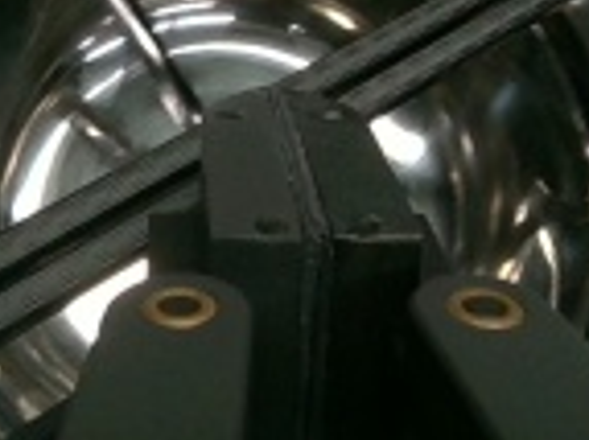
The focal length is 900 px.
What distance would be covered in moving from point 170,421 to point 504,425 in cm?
2.2

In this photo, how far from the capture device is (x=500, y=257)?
0.160 m

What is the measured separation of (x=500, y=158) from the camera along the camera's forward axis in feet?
0.532

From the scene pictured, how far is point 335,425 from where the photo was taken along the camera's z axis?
0.277 feet

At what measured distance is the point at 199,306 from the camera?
72 millimetres

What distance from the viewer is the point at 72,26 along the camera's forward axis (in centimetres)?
15.8

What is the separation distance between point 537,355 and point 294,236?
0.071ft

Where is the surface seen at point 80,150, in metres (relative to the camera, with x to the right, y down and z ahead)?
(-0.040, -0.013, 0.164)

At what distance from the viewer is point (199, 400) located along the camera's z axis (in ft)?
0.204

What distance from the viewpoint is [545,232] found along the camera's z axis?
154mm

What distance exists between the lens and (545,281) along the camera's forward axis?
152 mm

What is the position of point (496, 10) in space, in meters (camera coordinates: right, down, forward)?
(0.028, -0.029, 0.124)

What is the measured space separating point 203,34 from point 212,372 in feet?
0.391

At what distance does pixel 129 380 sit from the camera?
0.209 feet

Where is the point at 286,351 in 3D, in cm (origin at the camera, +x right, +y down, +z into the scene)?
(-0.1, 1.1, 8.2)

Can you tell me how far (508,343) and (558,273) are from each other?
0.084 meters

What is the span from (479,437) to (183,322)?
0.075ft
